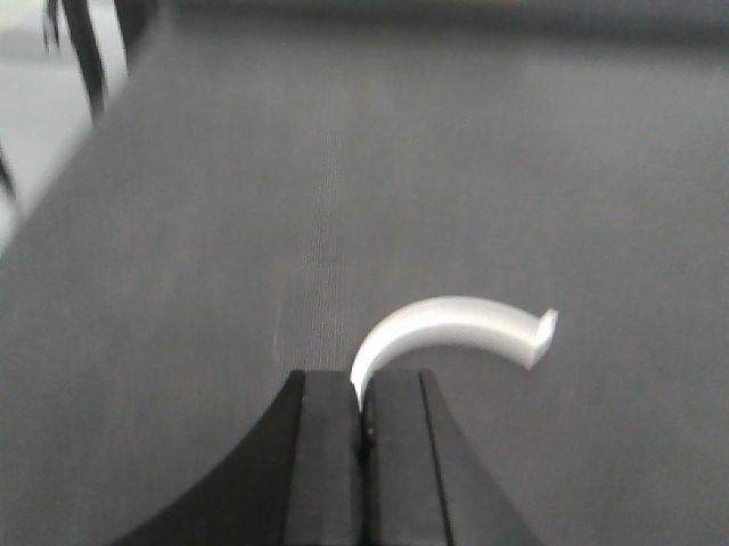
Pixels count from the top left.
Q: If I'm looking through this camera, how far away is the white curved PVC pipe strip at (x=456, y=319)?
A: 40.7 cm.
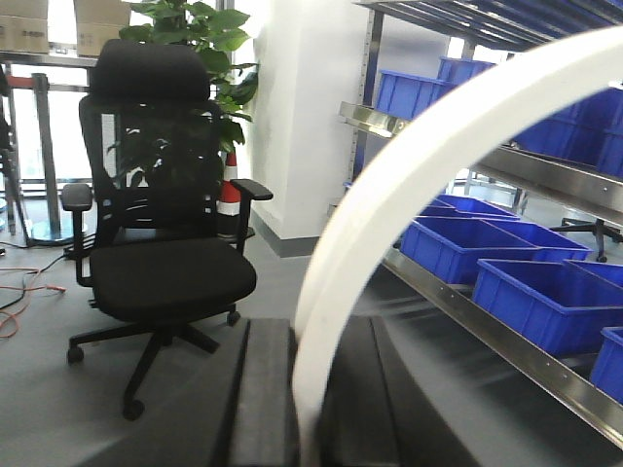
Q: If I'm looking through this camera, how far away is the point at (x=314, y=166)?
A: 237.7 cm.
